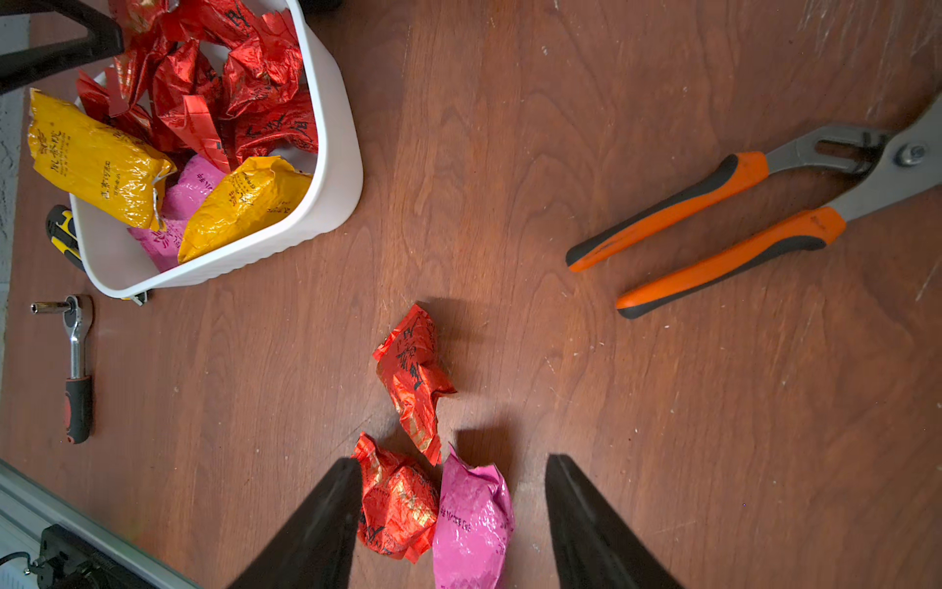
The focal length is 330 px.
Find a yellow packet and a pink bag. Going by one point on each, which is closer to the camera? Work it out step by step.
Yellow packet: pixel (93, 160), depth ≈ 24.0 cm
Pink bag: pixel (476, 510), depth ≈ 19.2 cm
Comparison: 19.2 < 24.0
Closer: pink bag
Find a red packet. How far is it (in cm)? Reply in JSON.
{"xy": [410, 373], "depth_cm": 19.7}
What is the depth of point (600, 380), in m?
0.21
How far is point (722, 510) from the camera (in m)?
0.19
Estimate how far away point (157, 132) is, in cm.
25.3
